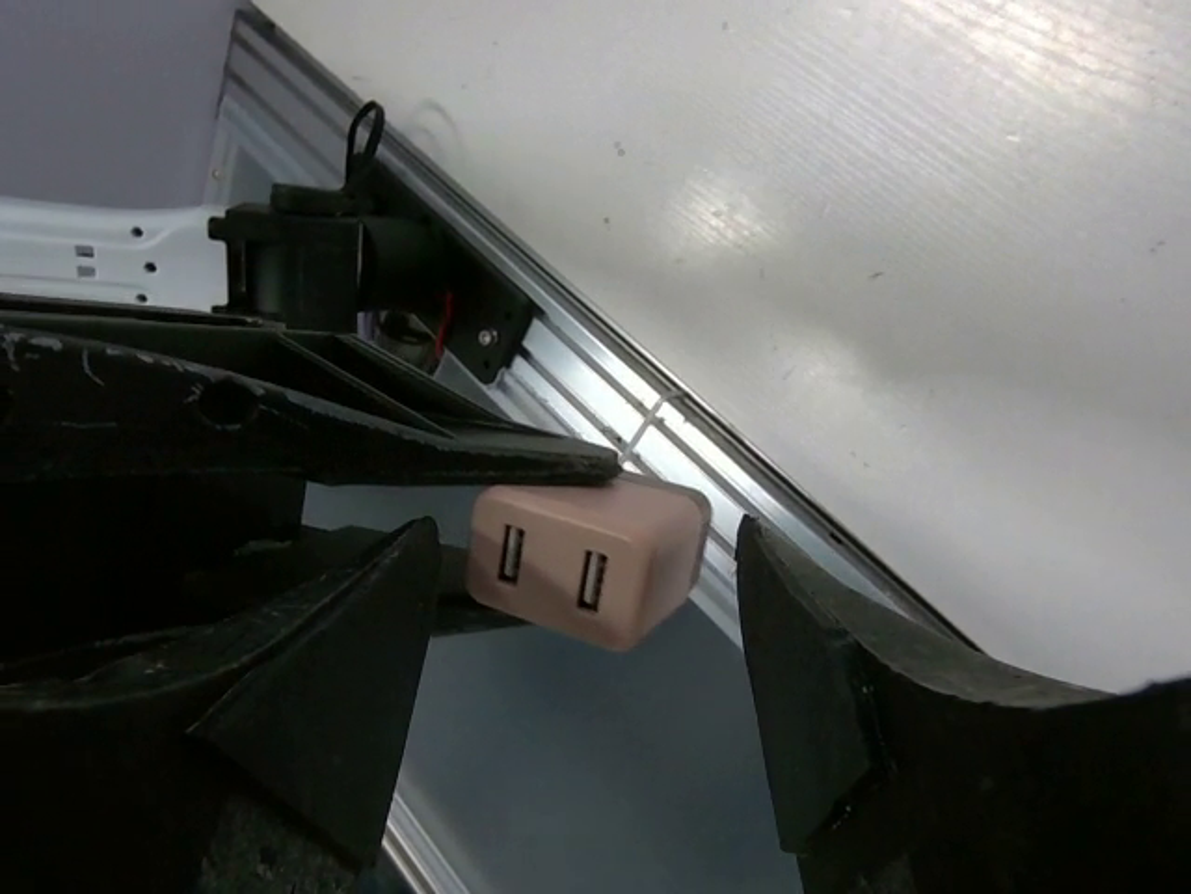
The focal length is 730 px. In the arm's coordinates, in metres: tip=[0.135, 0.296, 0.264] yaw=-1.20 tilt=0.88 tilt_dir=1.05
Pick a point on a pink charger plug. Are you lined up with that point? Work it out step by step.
Pink charger plug: pixel (587, 557)
Going straight down, the gripper lands at: (584, 533)
Gap right in the image ≈ 0.005 m
Gap up in the image ≈ -0.002 m
Image right, in the arm's axes = (cos(yaw), sin(yaw)) = (cos(-1.20), sin(-1.20)) = (0.362, -0.932)
Image up, in the arm's axes = (-sin(yaw), cos(yaw)) = (0.932, 0.362)
Move = gap right × image right + gap up × image up = 0.005 × (0.362, -0.932) + (-0.002) × (0.932, 0.362) = (0.000, -0.005) m
Target = tip + move = (0.135, 0.296) + (0.000, -0.005) = (0.135, 0.291) m
Length of the move = √(0.000² + (-0.005)²) = 0.005 m
Lined up (within 0.02 m)? 0.005 < 0.02, so yes
